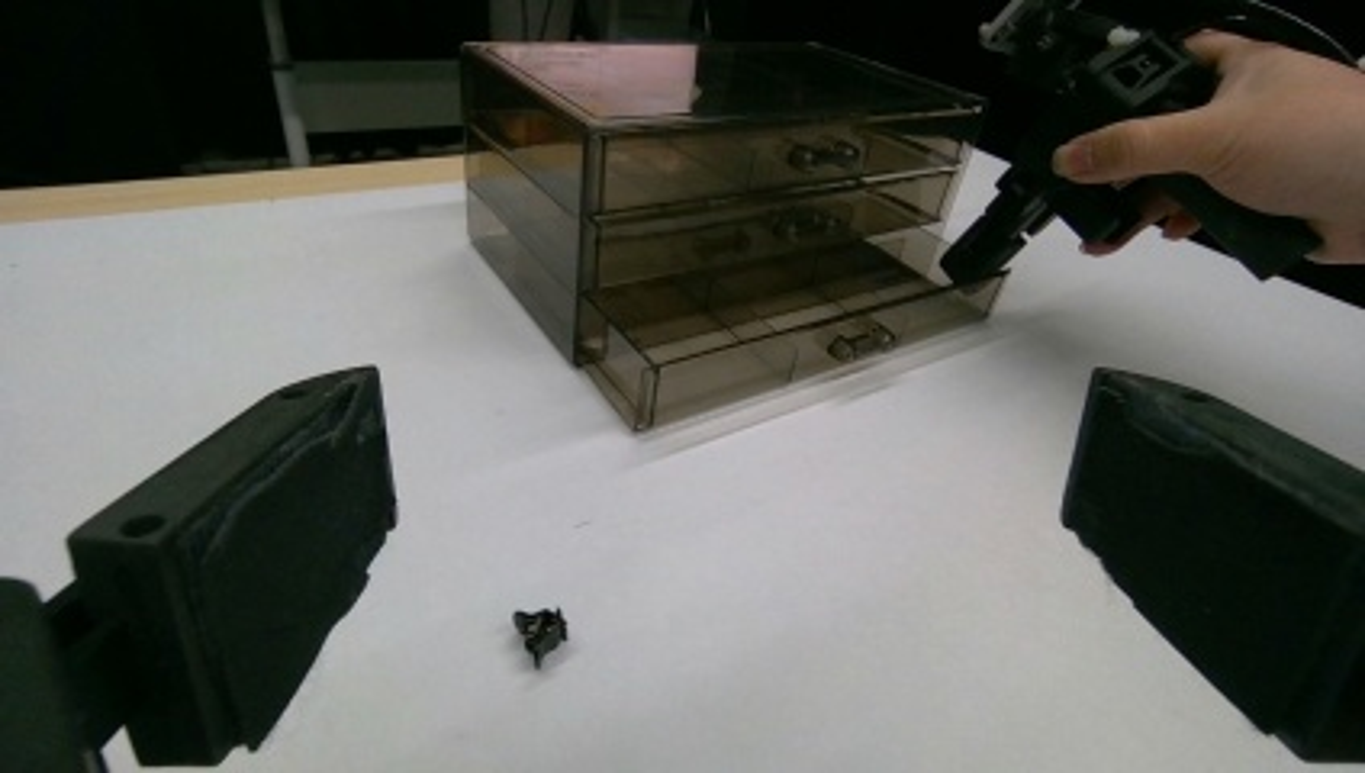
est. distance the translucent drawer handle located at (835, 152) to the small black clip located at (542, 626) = 240 millimeters
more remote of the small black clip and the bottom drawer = The bottom drawer
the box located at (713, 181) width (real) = 257 millimeters
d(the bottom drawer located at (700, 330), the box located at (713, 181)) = 77 millimeters
